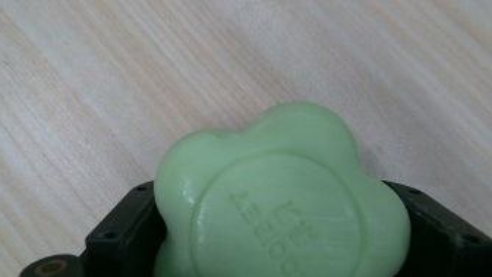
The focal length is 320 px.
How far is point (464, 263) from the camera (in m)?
0.07
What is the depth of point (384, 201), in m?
0.07
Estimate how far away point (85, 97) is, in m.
0.11
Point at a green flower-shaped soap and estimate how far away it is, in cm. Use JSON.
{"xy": [287, 239], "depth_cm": 6.4}
